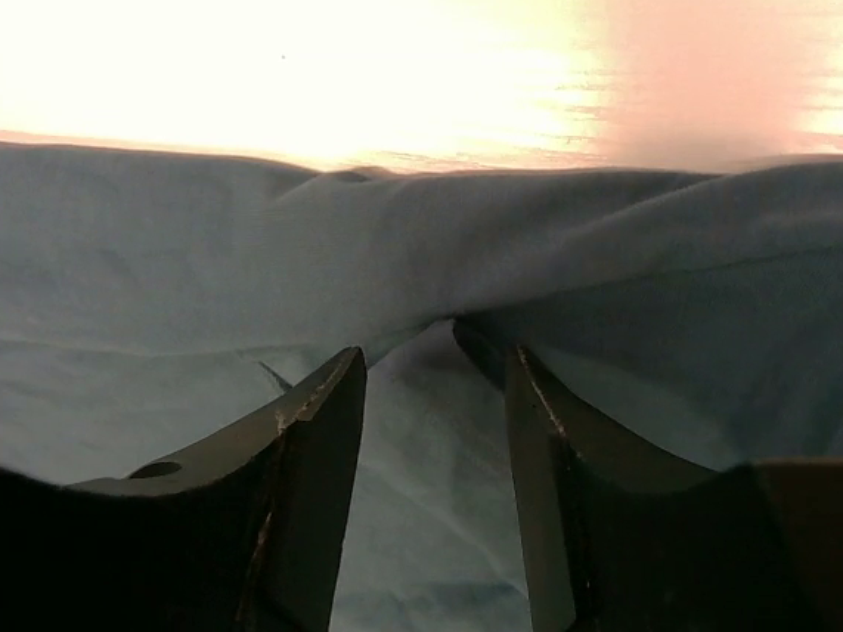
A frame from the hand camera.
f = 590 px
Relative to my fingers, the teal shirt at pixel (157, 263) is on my left.
